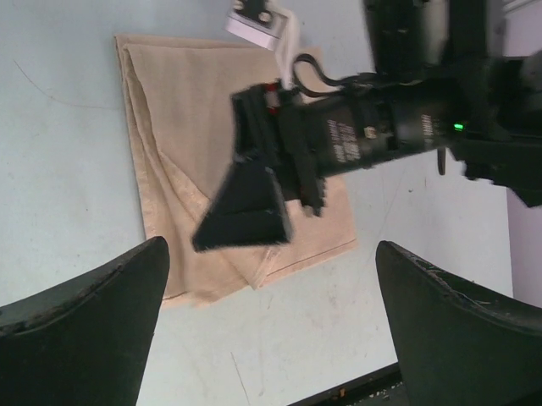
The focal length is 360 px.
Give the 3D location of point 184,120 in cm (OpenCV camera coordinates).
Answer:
(-8.4, -7.9, 35.1)

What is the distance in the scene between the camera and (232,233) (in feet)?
0.843

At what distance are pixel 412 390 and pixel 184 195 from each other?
27.4cm

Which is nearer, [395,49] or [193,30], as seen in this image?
[395,49]

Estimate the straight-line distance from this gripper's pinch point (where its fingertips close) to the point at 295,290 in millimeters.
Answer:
285

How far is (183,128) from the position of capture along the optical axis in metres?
0.350

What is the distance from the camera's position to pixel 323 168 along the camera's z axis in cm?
25.0

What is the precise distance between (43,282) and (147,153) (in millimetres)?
133

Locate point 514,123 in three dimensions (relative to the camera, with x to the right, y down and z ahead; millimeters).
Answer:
(132, -44, 196)

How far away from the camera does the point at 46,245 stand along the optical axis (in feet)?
0.914

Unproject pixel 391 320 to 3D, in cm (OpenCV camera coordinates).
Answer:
(4.3, 4.2, 12.8)

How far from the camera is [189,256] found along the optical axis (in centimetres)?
34.3

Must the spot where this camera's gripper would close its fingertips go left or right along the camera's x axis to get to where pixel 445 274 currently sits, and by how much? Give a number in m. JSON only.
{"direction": "right", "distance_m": 0.050}

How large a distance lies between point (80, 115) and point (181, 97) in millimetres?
93

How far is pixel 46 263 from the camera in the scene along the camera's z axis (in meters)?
0.278

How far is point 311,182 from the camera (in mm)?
243

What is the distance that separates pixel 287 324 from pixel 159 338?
5.78 inches

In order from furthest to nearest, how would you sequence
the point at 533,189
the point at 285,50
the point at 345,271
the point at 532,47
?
the point at 532,47 > the point at 345,271 > the point at 285,50 > the point at 533,189

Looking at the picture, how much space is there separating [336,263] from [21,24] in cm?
39.4

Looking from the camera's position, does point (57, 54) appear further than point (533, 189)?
Yes

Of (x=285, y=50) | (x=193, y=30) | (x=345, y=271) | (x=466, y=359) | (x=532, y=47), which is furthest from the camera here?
(x=532, y=47)

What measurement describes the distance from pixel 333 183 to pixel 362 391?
277 millimetres

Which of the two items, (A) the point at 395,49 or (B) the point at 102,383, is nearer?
(B) the point at 102,383

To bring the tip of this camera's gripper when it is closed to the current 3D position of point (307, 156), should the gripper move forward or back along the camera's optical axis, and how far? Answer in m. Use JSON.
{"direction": "forward", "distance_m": 0.087}

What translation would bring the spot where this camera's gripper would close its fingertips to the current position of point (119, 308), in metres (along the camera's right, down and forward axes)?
(-0.043, 0.012, -0.046)

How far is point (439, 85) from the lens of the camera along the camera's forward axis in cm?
21.8

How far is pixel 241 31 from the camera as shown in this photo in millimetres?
234
